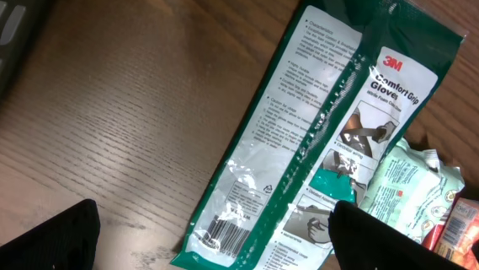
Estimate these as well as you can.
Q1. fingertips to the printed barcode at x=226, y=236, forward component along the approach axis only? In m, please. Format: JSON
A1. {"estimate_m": 0.107}

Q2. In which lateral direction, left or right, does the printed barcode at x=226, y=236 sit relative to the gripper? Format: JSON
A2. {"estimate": "right"}

